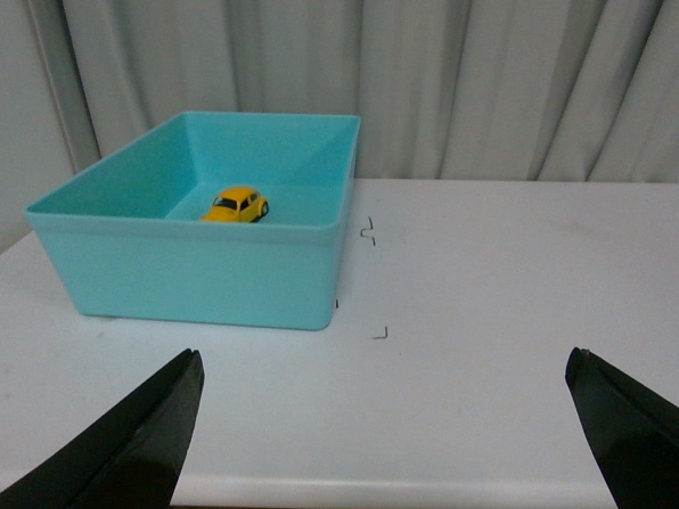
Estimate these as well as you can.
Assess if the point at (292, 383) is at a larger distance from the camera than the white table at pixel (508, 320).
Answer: No
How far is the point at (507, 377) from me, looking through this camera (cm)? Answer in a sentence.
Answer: Measured from the camera, the point at (507, 377) is 35.3 centimeters away.
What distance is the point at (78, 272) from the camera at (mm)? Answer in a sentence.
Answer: The range from the camera to the point at (78, 272) is 375 millimeters.
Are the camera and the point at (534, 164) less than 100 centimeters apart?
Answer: Yes
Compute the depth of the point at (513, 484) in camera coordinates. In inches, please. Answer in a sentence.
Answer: The range from the camera to the point at (513, 484) is 11.1 inches.
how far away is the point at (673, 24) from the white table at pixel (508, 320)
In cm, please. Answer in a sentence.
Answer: A straight line from the white table at pixel (508, 320) to the point at (673, 24) would be 42.5 centimeters long.
